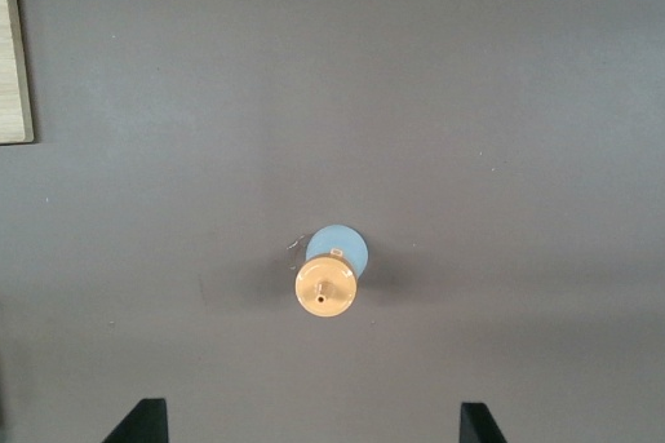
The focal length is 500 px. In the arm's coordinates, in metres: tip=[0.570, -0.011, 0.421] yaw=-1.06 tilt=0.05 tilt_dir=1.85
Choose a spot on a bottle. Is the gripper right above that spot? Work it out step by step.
Bottle: at (328, 275)
Spot straight below the gripper: (350, 266)
Offset right in the image ≈ -0.018 m
Offset up in the image ≈ -0.006 m
Image right, in the arm's axes = (cos(yaw), sin(yaw)) = (cos(-1.06), sin(-1.06)) = (0.489, -0.872)
Image up, in the arm's axes = (-sin(yaw), cos(yaw)) = (0.872, 0.489)
Move = offset right × image right + offset up × image up = -0.018 × (0.489, -0.872) + (-0.006) × (0.872, 0.489) = (-0.014, 0.013) m
Goal = tip + move = (0.570, -0.011) + (-0.014, 0.013) = (0.556, 0.002) m
Distance to move = √((-0.014)² + 0.013²) = 0.019 m
Lined up (within 0.02 m)? 0.019 < 0.02, so yes
